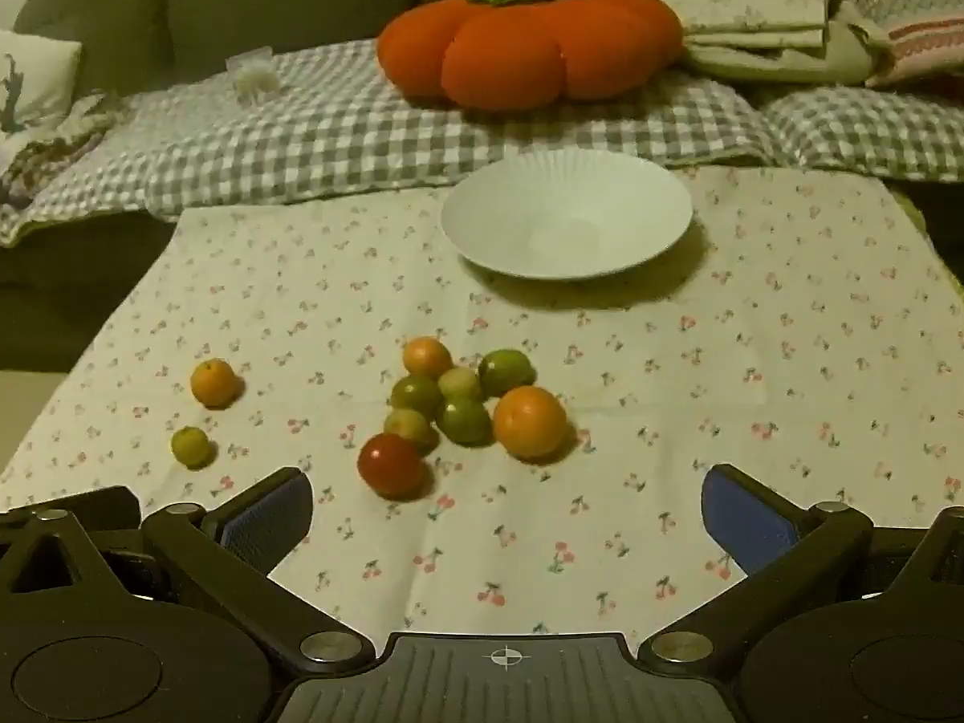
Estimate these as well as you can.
### From the camera's view, to catch the orange fruit seen at (531, 426) before it topples sideways into the yellow-green fruit seen at (193, 448), put the support on its left or right side?
Left

### Suppose the yellow-green fruit seen at (193, 448) leans over sideways onto the orange fruit seen at (531, 426). Which side of the yellow-green fruit seen at (193, 448) should be propped, right or left, camera's view?
Right

### Would the gripper need to open less wide for the orange pumpkin cushion seen at (531, 46) than for the orange fruit seen at (531, 426)?
No

